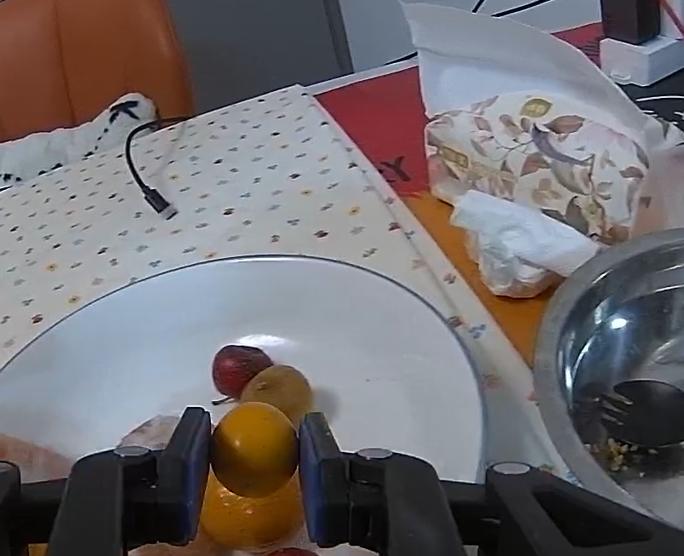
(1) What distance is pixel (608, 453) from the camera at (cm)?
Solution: 20.8 centimeters
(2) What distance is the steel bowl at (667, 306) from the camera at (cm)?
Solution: 22.0 centimeters
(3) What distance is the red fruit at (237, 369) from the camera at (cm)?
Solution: 24.9 centimeters
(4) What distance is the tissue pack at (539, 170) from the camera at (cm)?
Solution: 29.9 centimeters
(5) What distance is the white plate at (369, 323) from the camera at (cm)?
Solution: 25.5 centimeters
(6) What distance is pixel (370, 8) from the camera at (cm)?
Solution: 155.7 centimeters
